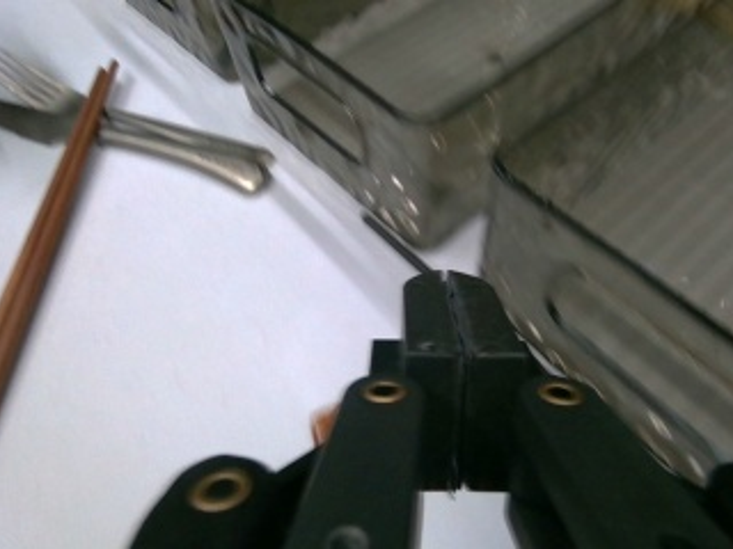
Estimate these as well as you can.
[request] Give me the depth of the surface at (136, 431).
[reply] 19.6 centimetres
[request] Depth-wise, which is further back, the black chopstick at (397, 243) or the surface at (541, 325)?
[reply] the black chopstick at (397, 243)
[request] Which is at less depth: the surface at (122, 508) or the surface at (452, 236)?
[reply] the surface at (122, 508)
[request] From the surface at (122, 508), how far is the black chopstick at (397, 243)?
[reply] 14.8 centimetres
[request] how far away is the surface at (351, 158) from the camera in this shot
[reply] 21.9 centimetres
[request] Give an estimate of the distance between the surface at (587, 46) and the surface at (136, 431).
[reply] 23.6 centimetres
